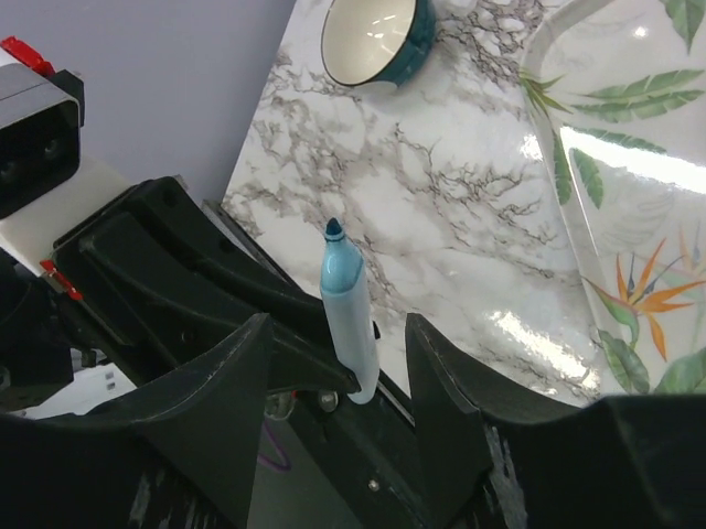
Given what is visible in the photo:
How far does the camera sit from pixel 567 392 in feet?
1.074

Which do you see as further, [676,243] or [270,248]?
[270,248]

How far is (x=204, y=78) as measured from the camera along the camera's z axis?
1.887 ft

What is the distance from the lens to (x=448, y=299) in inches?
15.64

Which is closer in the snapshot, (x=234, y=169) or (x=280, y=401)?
(x=280, y=401)

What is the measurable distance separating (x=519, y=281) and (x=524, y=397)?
0.298m

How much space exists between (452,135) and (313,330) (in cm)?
27.9

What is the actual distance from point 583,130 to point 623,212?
69mm

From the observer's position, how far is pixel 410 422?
0.421 meters

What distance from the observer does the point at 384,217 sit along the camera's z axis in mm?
449

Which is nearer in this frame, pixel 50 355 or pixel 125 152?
pixel 50 355

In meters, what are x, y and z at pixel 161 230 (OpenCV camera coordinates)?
(-0.083, -0.015, 0.185)

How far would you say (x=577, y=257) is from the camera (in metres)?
0.311

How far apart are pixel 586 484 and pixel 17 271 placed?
0.862 feet

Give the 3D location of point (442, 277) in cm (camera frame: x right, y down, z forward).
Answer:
(8.0, 0.9, 40.2)

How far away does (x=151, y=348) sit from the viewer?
7.53 inches

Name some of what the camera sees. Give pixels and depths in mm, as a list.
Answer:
- marker [349,320]: 163 mm

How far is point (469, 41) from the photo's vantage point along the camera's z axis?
0.393 m
